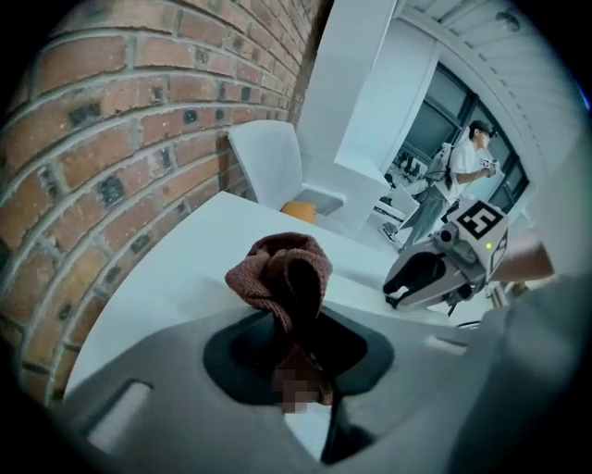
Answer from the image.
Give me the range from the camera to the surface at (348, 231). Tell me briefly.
I'd estimate 0.934m.
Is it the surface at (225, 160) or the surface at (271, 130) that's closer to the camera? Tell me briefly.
The surface at (225, 160), it seems.
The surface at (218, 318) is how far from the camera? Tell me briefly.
About 0.153m.
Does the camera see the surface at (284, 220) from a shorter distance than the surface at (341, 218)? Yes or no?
yes
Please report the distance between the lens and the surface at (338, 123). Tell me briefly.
Estimated at 0.561m.
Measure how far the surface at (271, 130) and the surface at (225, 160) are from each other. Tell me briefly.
0.212m or so.
